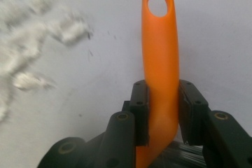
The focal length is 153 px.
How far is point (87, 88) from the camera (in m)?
0.144
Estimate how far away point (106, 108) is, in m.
0.135
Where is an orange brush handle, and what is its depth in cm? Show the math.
Position in the image: (160, 59)
Opposite edges: (156, 156), (161, 17)
Size in pixels = √((161 - 156)² + (156 - 17)²) = 139 px
Real size ≈ 8.1 cm
Depth = focal length · real size / size in pixels = 153 · 8.1 / 139 = 8.9 cm
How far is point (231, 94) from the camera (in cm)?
13.0
